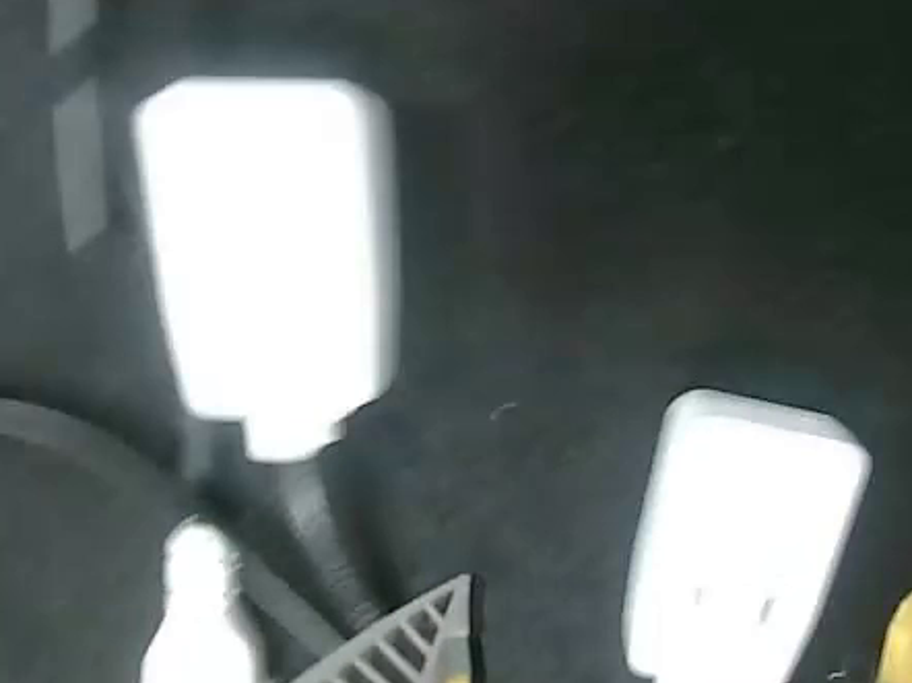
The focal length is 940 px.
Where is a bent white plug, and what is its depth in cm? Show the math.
Position in the image: (203, 667)
Edges: (149, 643), (263, 669)
Apparent size = √((263 - 149)² + (669 - 643)²) = 117 px
Physical size ≈ 2.2 cm
Distance = focal length × physical size / apparent size = 940 × 2.2 / 117 = 17.7 cm
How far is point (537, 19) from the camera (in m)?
0.148
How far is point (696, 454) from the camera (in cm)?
14.3
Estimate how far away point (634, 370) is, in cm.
16.7
